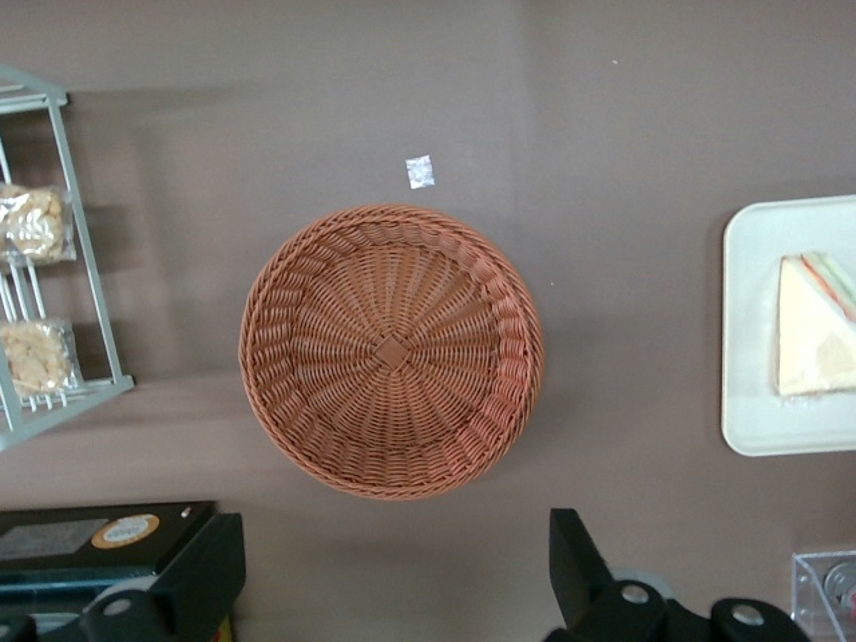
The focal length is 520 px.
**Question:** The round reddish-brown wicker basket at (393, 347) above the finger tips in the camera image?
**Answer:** Yes.

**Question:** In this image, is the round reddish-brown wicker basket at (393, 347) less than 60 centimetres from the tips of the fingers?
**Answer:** Yes.

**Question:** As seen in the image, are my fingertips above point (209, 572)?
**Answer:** Yes.

